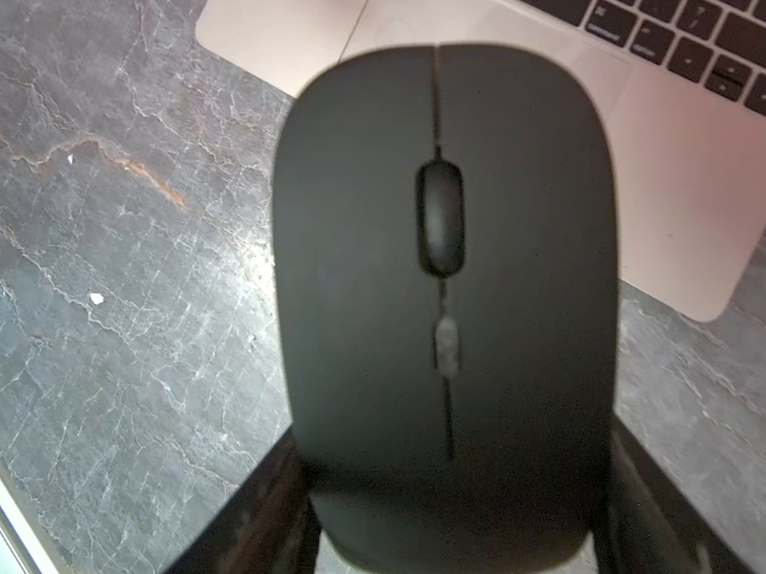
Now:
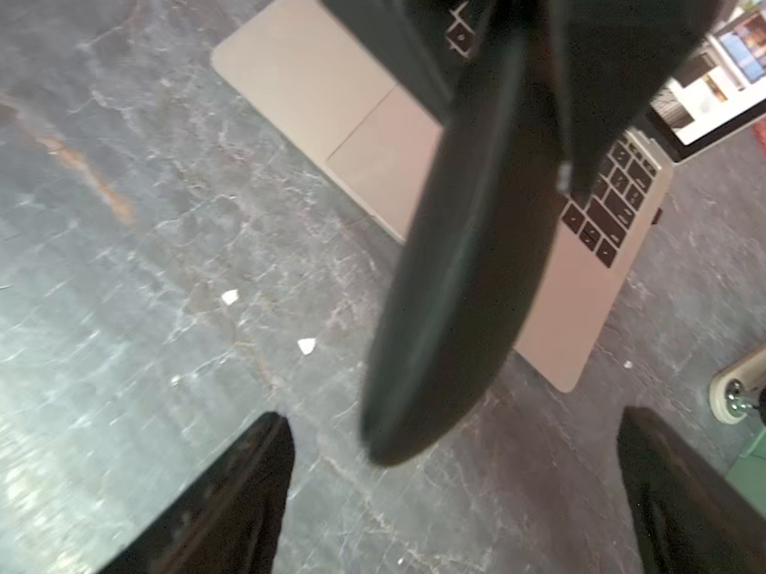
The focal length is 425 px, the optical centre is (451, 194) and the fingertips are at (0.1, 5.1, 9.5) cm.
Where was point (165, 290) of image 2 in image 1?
[225, 263]
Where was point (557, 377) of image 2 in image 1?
[686, 303]
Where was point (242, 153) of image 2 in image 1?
[252, 120]
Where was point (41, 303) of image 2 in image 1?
[151, 288]
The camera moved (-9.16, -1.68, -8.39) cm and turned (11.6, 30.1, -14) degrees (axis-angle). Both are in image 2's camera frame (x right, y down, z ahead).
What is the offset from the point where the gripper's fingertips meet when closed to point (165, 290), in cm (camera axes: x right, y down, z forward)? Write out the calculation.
In image 1: (225, 263)
Lens distortion: small
Corrected for the turn = (225, 263) rotated by (-11.6, -30.1, 14) degrees = (-306, 296)
Disparity in x = -306 - 165 = -471 px
Pixels from centre = -306 - 451 = -757 px
Depth = (focal length × move right - pixels from centre × move ahead) / disparity = (425 × (-9.16) - (-757) × (-8.39)) / (-471) = (-3893 - 6351.23) / (-471) = -10244.23 / (-471) = 21.7 cm
Right of the camera ≈ -14.7 cm
Down from the camera ≈ 4.6 cm
From the fingertips = (right, down, depth) - fingertips = (-14.7, 4.6, 21.7) - (0.1, 5.1, 9.5) = (-14.8, -0.5, 12.2) cm
Between the fingers? no
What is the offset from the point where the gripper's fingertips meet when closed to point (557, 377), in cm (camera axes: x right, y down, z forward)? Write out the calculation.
In image 1: (686, 303)
Lens distortion: small
Corrected for the turn = (686, 303) rotated by (-11.6, -30.1, 14) degrees = (410, 409)
Disparity in x = 410 - 557 = -147 px
Pixels from centre = 410 - 451 = -41 px
Depth = (focal length × move right - pixels from centre × move ahead) / disparity = (425 × (-9.16) - (-41) × (-8.39)) / (-147) = (-3893 - 343.99) / (-147) = -4236.99 / (-147) = 28.8 cm
Right of the camera ≈ 7.2 cm
Down from the camera ≈ 11.6 cm
From the fingertips = (right, down, depth) - fingertips = (7.2, 11.6, 28.8) - (0.1, 5.1, 9.5) = (7.1, 6.5, 19.3) cm
Between the fingers? no
